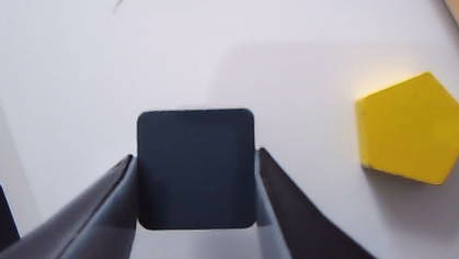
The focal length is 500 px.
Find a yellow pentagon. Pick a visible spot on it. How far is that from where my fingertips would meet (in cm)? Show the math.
Where the fingertips would meet: at (195, 167), depth ≈ 13.7 cm
Yellow pentagon: at (414, 130), depth ≈ 15.6 cm
Ahead = object depth − fingertip depth = 15.6 − 13.7 = 1.9 cm
Right of the fingertips ≈ 6.7 cm
Down from the fingertips ≈ -0.8 cm
Total distance = √(ahead² + right² + down²) = √(1.9² + 6.7² + (-0.8)²) = 7.0 cm
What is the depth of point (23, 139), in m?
0.17
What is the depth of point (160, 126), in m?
0.14
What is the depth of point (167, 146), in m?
0.13
